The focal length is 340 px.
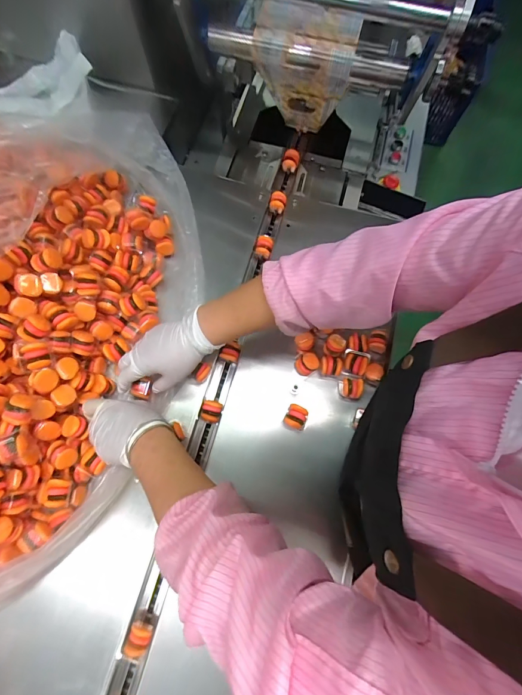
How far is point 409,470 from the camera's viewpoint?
25.8 centimetres

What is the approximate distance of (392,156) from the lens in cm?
88.5

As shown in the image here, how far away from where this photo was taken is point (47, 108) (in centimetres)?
59.1

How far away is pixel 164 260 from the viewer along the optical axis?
1.904ft

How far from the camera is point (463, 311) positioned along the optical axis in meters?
0.28

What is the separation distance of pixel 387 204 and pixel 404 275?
589mm

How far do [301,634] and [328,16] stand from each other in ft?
2.19

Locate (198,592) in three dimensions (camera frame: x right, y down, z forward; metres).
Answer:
(-0.051, 0.199, 0.270)

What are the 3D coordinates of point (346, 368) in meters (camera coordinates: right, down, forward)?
(0.137, 0.033, 0.538)

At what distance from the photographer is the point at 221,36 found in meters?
0.49

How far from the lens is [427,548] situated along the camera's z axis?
0.770 feet

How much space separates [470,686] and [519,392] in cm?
15.1

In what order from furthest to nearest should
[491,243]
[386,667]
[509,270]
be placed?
[491,243], [509,270], [386,667]

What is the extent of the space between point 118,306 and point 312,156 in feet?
1.60

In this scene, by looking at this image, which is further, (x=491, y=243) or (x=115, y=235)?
(x=115, y=235)

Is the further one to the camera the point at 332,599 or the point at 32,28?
the point at 32,28

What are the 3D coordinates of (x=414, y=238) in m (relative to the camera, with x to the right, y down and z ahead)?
(0.146, -0.103, 0.320)

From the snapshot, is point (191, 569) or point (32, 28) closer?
point (191, 569)

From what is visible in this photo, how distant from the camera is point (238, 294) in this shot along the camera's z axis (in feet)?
1.39

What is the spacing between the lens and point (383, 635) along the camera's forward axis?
8.21 inches

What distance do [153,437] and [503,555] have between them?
33.1 cm

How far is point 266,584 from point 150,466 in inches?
6.58

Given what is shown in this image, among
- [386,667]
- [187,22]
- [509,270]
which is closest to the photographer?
[386,667]
